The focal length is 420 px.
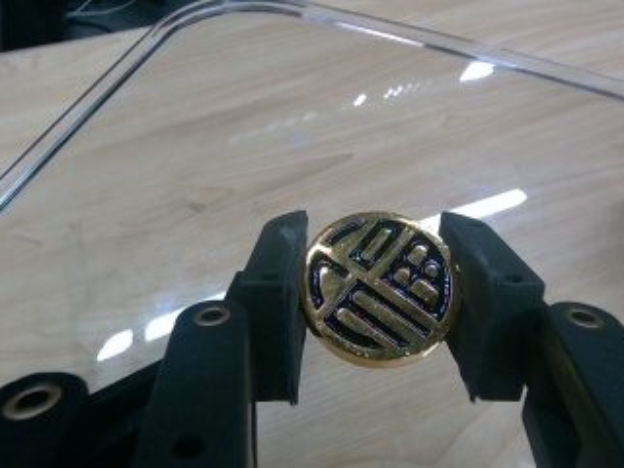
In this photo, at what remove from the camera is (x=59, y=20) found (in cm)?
151.8

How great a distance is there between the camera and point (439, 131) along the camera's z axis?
261mm

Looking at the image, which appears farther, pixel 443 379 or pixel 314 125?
pixel 314 125

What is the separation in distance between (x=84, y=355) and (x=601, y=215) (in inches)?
10.35

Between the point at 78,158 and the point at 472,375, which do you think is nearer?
the point at 472,375

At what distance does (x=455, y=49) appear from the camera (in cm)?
31.4

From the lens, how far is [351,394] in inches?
6.78

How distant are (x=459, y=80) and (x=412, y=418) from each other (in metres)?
0.23

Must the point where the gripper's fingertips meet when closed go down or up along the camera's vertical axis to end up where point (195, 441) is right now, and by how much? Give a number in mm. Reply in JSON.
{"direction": "down", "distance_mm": 17}

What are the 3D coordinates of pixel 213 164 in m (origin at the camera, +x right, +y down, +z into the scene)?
(-0.058, -0.041, 0.253)

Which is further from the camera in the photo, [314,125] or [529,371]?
[314,125]

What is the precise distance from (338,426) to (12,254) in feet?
0.61

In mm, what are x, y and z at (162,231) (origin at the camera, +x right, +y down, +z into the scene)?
(-78, -2, 226)

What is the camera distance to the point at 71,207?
23.9cm

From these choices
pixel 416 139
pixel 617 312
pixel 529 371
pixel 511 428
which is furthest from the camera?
pixel 416 139

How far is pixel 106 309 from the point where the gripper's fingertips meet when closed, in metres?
0.14

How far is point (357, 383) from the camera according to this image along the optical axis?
0.573 ft

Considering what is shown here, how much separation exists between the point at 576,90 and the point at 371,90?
0.461 ft

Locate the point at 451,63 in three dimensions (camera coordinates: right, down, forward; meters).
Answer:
(0.102, -0.125, 0.303)

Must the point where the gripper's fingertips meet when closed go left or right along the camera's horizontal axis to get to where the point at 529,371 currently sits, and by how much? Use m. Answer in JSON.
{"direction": "right", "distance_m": 0.023}

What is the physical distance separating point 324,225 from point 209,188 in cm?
7.0

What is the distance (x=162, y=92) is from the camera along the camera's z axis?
0.30 metres

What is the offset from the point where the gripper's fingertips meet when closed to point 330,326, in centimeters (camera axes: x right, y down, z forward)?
(-1.2, 1.1, -2.7)

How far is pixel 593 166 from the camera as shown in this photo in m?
0.24

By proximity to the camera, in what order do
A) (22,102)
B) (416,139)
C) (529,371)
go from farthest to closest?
(22,102) > (416,139) > (529,371)

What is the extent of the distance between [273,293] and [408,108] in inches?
9.17

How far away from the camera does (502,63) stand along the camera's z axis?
30.2 centimetres
